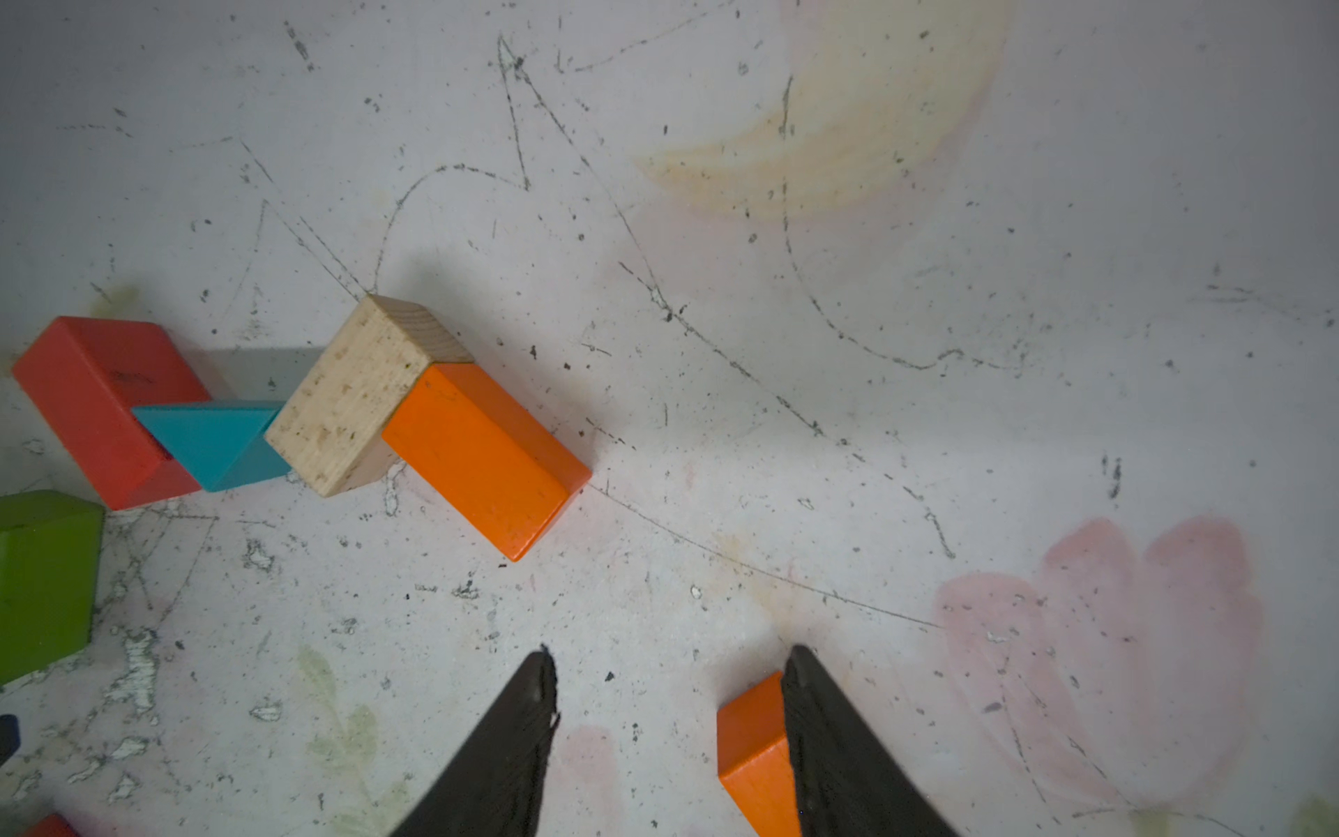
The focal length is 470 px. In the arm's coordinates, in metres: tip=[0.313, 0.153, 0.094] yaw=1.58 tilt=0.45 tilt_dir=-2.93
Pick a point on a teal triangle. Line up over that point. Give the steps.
Teal triangle: pixel (210, 443)
Spot straight below the gripper: (686, 553)
Gap right in the image ≈ -0.159 m
Gap up in the image ≈ 0.038 m
Image right, in the arm's axes = (cos(yaw), sin(yaw)) = (cos(1.58), sin(1.58)) = (-0.009, 1.000)
Image up, in the arm's axes = (-sin(yaw), cos(yaw)) = (-1.000, -0.009)
Move = gap right · image right + gap up · image up = -0.159 · (-0.009, 1.000) + 0.038 · (-1.000, -0.009) = (-0.037, -0.159) m
Target = tip + move = (0.313, 0.153) + (-0.037, -0.159) = (0.276, -0.006) m
Length of the move = √((-0.037)² + (-0.159)²) = 0.163 m
Already lined up (within 0.02 m)? 0.163 ≥ 0.02, so no
